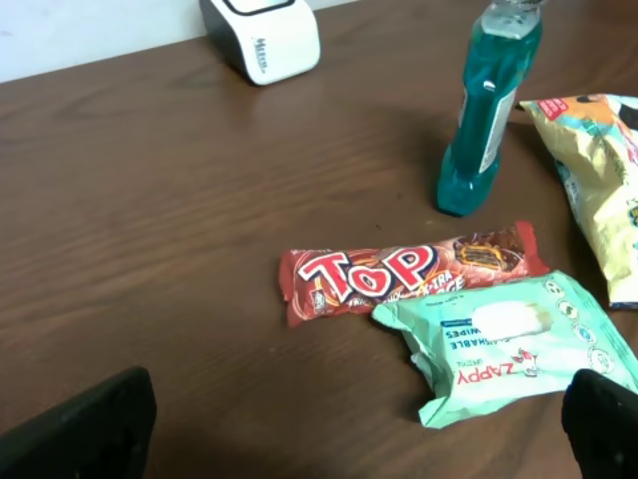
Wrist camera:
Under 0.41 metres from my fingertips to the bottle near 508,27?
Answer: Yes
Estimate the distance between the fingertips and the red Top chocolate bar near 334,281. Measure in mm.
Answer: That's about 161 millimetres.
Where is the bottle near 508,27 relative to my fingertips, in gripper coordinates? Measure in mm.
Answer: It's 83 millimetres right, 74 millimetres up and 188 millimetres forward in the gripper's frame.
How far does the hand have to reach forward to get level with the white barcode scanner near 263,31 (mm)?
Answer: That'd be 388 millimetres.
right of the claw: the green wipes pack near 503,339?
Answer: Yes
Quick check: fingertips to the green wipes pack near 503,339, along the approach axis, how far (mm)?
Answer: Close to 102 millimetres.
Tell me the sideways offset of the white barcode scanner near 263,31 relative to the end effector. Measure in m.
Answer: About 0.089 metres left.
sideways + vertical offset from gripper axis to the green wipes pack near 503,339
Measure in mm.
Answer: Move 75 millimetres right and 68 millimetres down.
